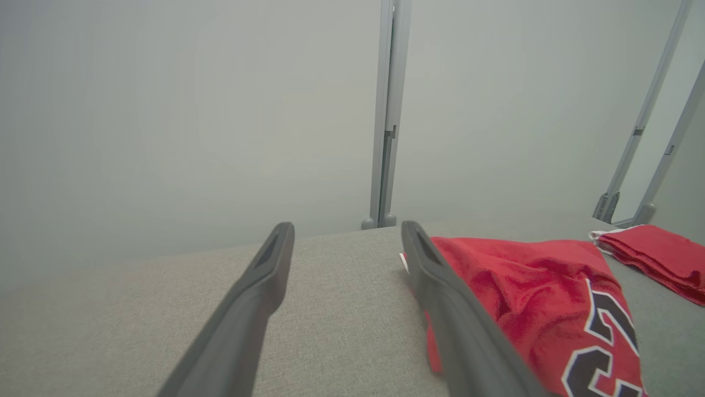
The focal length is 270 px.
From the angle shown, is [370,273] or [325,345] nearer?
[325,345]

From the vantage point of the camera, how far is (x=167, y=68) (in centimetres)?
50.6

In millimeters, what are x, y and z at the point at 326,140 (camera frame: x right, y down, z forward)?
(-62, -169, 660)

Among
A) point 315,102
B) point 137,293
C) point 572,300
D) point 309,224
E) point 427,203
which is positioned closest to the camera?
point 572,300

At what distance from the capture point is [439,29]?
2.077ft

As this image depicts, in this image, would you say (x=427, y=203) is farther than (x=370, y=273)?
Yes

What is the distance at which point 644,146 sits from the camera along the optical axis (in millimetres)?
946

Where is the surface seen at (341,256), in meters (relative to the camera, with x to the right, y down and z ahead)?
(-0.016, 0.067, 0.395)

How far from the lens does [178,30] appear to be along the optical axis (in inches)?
19.17

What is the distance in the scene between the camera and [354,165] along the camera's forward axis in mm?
710

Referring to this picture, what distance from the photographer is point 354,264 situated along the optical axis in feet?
1.22

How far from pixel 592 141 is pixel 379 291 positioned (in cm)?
105.1

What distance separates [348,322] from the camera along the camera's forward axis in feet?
0.91

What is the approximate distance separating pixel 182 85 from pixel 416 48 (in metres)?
0.52

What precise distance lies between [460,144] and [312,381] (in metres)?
0.74

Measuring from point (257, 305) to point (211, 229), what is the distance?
676 mm

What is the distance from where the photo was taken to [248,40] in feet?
1.74
